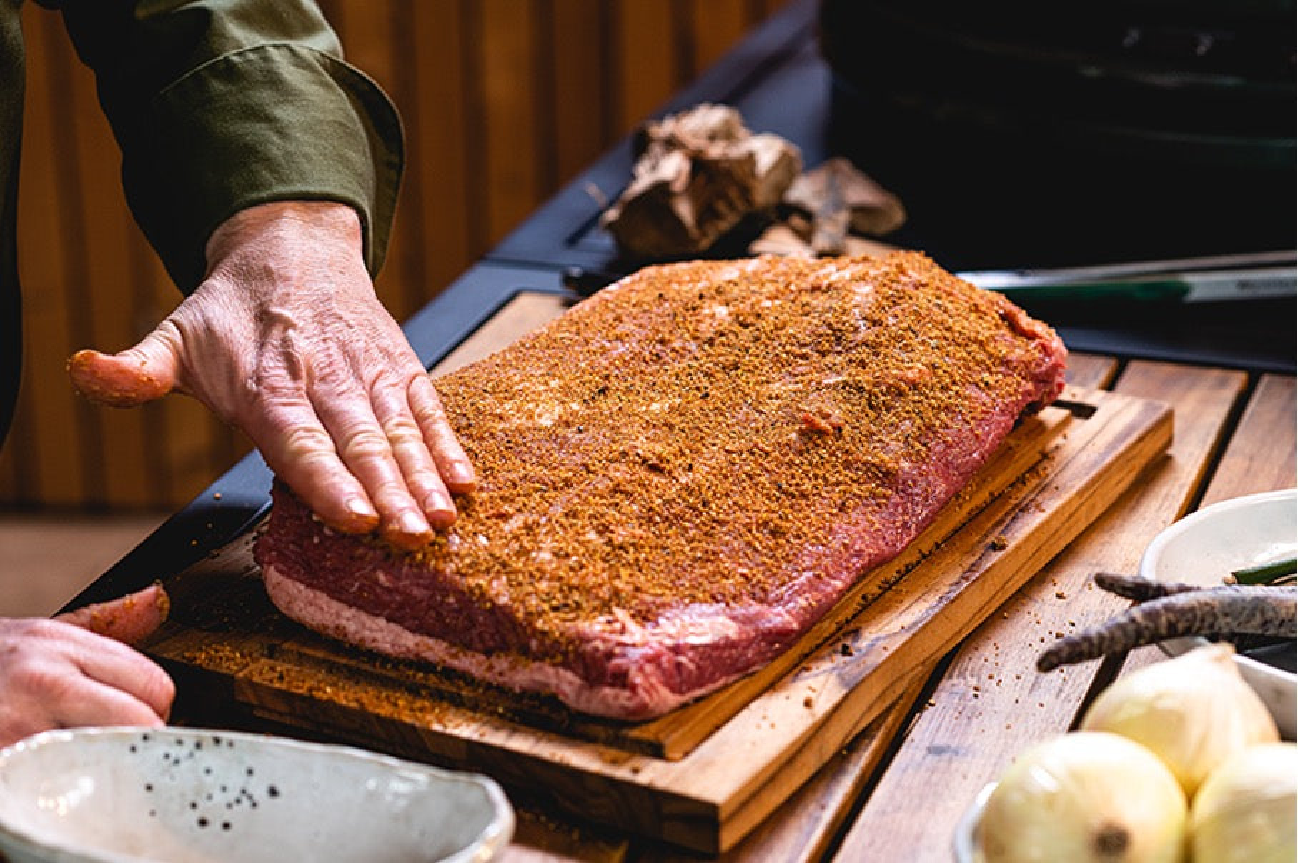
Tell me how wide the onion at x=1185, y=712 is.
A) 4.8 in
B) 2.8 in
Answer: B
Tell me how wide the green jacket cuff is.
A) 3.7 in
B) 5.8 in
Answer: B
Distance of the green jacket cuff at x=263, y=150 relative to the raw brisket at x=685, y=476?
A) 24.9 in
B) 13.2 in
C) 47.1 in
D) 89.1 in
Answer: B
